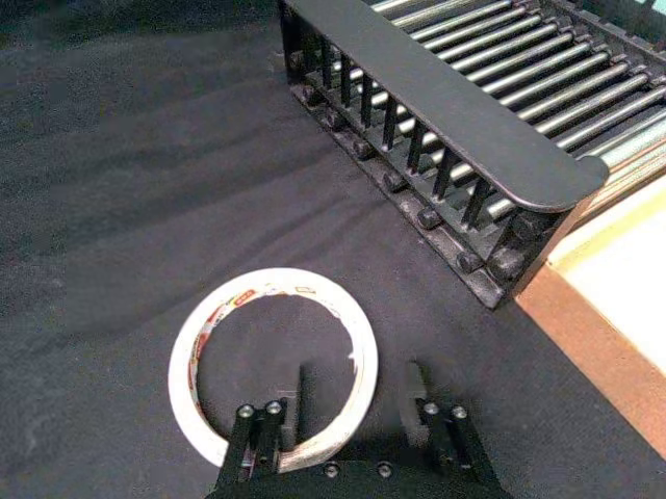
The white tape at pixel (274, 280) is at a depth of 0.204 metres.
From the viewpoint of this photo, pixel (478, 148) is 0.141 metres away.
The camera is separated from pixel (449, 217) by 0.206 metres.
Out of pixel (386, 445) and pixel (279, 329), closest to the camera is pixel (386, 445).
Pixel (88, 164) has a depth from the camera of 0.267 metres.
Measured from the camera, pixel (99, 337) is 0.199 metres away.
Pixel (300, 37) is at a depth of 0.262 metres.
